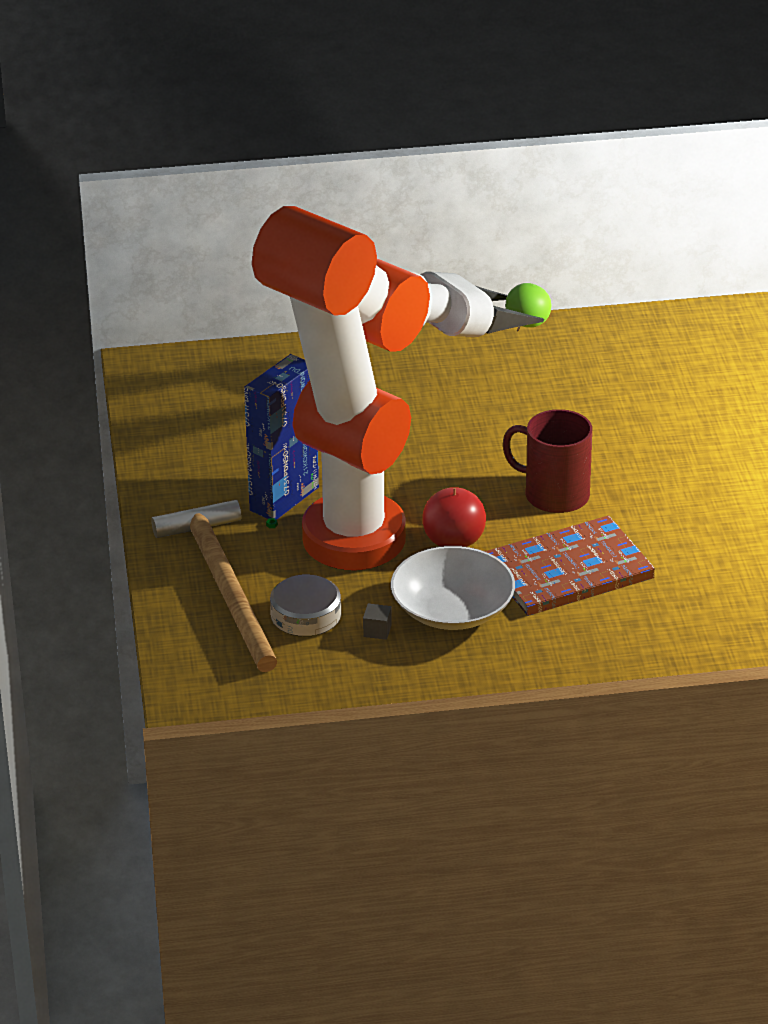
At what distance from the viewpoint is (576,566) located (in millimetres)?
3676

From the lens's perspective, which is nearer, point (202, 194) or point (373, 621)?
point (373, 621)

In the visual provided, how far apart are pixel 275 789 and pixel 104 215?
1.052m

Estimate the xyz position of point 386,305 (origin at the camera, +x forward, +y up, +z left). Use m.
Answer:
(3.597, 0.248, -0.003)

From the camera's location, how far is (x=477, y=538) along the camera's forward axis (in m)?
3.711

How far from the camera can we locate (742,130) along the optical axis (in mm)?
4044

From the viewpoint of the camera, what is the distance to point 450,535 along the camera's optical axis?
3.690m

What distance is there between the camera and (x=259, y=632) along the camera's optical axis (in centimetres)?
356.5

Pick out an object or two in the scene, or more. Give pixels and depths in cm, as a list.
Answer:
- can (305, 605): 358.8 cm
- box (276, 441): 371.7 cm

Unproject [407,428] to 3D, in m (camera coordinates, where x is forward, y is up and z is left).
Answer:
(3.646, 0.102, -0.029)

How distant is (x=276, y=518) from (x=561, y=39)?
9.736 ft

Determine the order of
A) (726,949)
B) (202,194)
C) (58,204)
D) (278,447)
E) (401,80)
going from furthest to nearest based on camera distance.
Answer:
(401,80), (58,204), (202,194), (278,447), (726,949)

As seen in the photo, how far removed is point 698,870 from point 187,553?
2.542 ft

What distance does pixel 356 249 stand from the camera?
11.181ft

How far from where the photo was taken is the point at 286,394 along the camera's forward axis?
145.53 inches

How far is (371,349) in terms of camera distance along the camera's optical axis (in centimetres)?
409.6

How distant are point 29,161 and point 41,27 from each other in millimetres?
588

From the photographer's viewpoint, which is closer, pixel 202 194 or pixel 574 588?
pixel 574 588
